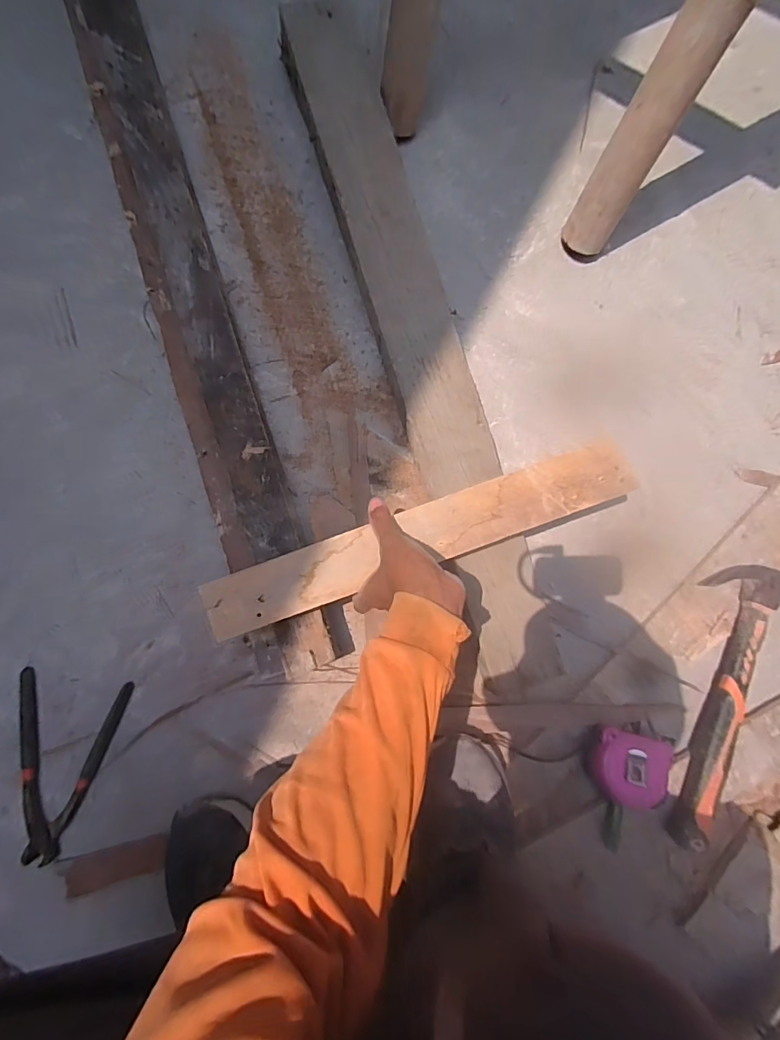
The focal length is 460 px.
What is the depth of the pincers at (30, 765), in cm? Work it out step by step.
Endpoints: (132, 681), (22, 864)
Physical size ~ 25.4 cm
Size in pixels = sqrt((132 - 22)**2 + (864 - 681)**2) = 214 px
Distance = focal length * physical size / size in pixels = 460 * 25.4 / 214 = 54.6 cm
